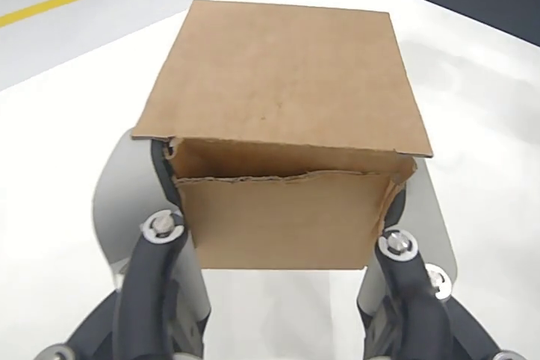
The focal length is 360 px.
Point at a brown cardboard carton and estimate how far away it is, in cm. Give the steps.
Pixel: (288, 114)
Edges: (133, 132), (428, 139)
Apparent size = sqrt((428 - 133)^2 + (139 - 132)^2) = 295 px
Physical size ≈ 8.5 cm
Distance from the camera = focal length * physical size / apparent size = 360 * 8.5 / 295 = 10.4 cm
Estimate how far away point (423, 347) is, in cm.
6.6
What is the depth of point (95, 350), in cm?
7.4
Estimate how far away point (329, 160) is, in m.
0.104
